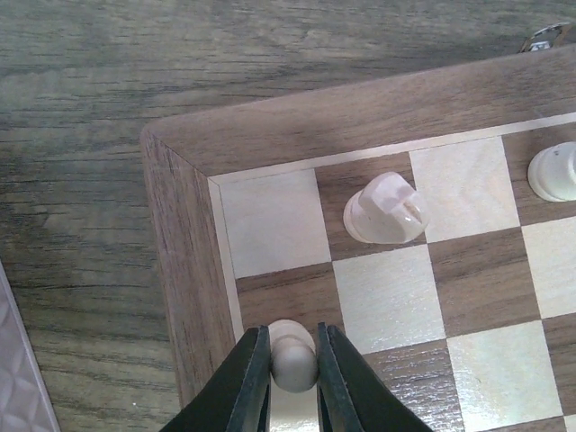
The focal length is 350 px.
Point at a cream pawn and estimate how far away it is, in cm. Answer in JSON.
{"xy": [293, 363], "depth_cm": 8.6}
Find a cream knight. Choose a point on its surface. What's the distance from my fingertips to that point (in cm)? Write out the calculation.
Where the fingertips would meet: at (293, 347), depth ≈ 9.5 cm
Cream knight: at (385, 208), depth ≈ 7.5 cm
Forward = object depth − fingertip depth = 7.5 − 9.5 = -2.0 cm
Right of the fingertips ≈ 1.9 cm
Down from the fingertips ≈ -3.7 cm
Straight-line distance = √(forward² + right² + down²) = √((-2.0)² + 1.9² + (-3.7)²) = 4.6 cm
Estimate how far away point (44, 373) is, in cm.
13.3
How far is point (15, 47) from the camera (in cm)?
14.0
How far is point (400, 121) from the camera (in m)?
0.113
